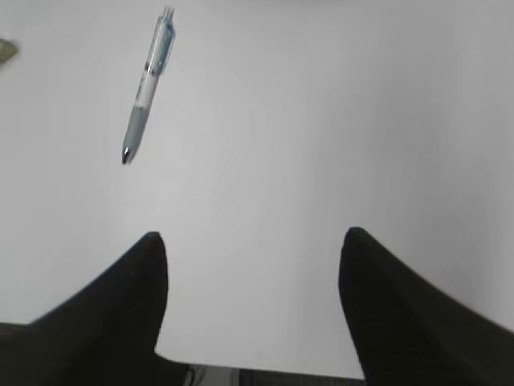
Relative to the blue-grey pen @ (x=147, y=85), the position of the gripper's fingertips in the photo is lower.
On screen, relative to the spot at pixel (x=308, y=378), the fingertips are higher.
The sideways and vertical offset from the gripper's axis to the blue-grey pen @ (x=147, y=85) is 8.9cm to the left and 0.4cm up.
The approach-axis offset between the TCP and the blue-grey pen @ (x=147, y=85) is 25.1cm.
